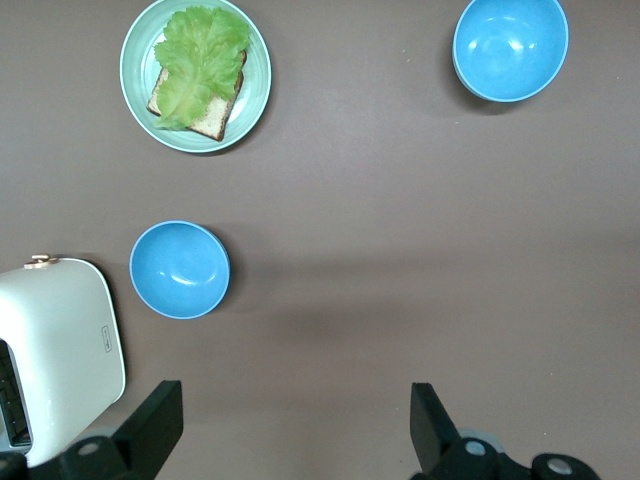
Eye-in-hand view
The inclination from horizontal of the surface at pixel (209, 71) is 3°.
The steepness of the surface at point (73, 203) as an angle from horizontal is 0°.
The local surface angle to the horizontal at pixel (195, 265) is 5°.
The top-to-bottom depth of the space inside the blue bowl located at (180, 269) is 41 millimeters.
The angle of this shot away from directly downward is 10°.
